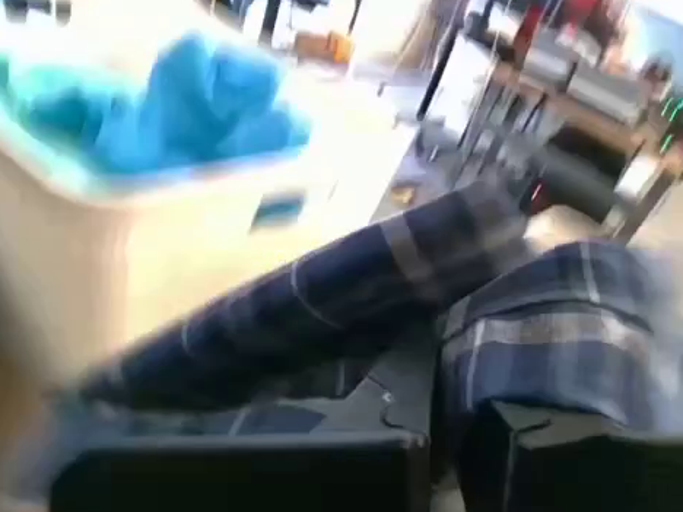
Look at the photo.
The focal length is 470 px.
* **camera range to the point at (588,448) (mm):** 39
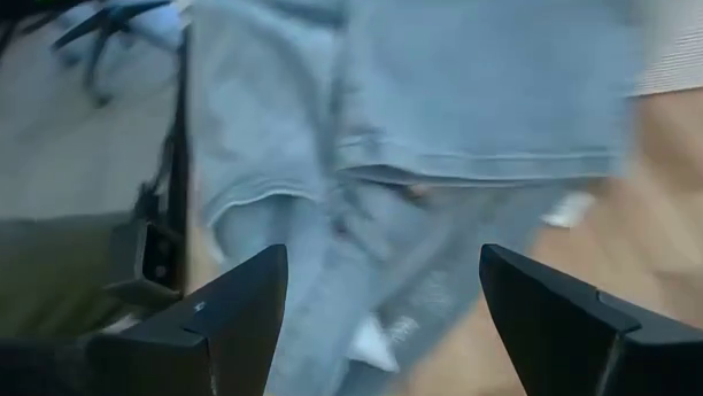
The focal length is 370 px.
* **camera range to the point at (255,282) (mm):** 80
